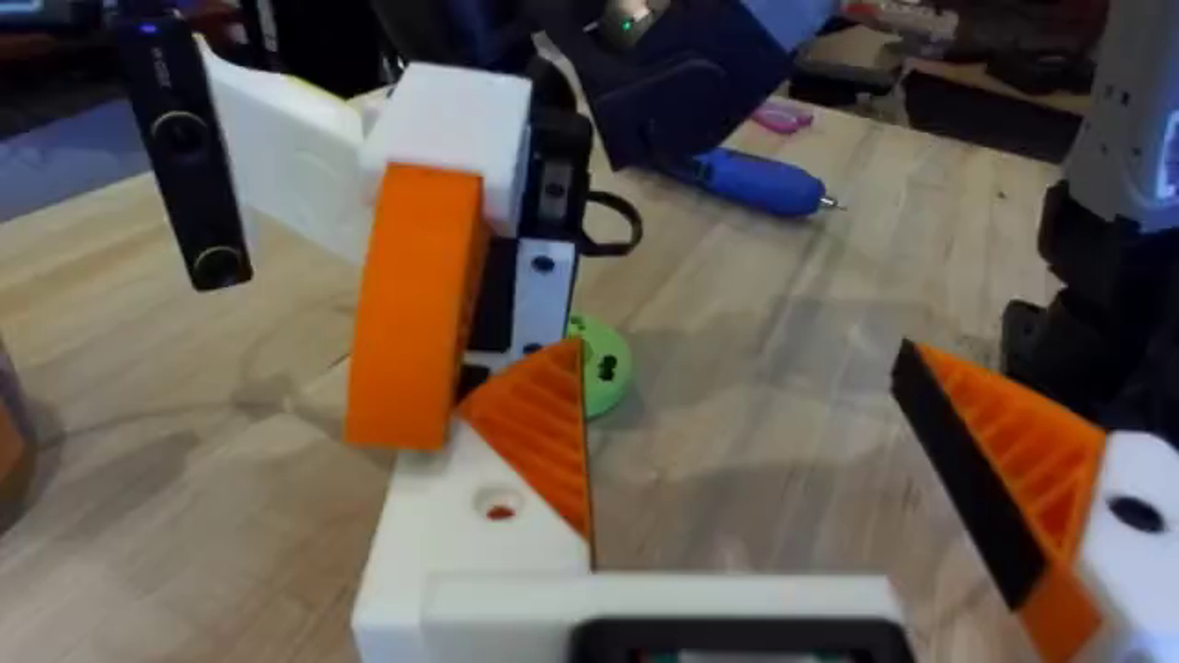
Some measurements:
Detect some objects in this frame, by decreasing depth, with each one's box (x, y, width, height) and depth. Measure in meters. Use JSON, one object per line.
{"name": "blue screwdriver", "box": [661, 147, 181, 70], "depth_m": 0.618}
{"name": "green round object", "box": [567, 313, 67, 107], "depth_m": 0.409}

